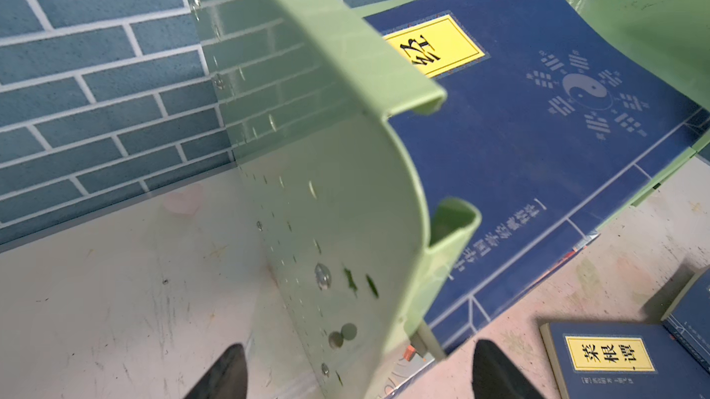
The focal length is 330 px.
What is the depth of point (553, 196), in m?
0.123
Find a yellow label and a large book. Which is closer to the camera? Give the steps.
Yellow label: at (436, 44), depth: about 16.8 cm
Large book: at (558, 127), depth: about 14.5 cm
Depths: 14.5 < 16.8
Closer to the camera: large book
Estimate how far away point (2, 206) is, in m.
0.397
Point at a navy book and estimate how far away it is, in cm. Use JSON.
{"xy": [708, 330], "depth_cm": 38.5}
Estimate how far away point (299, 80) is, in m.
0.074
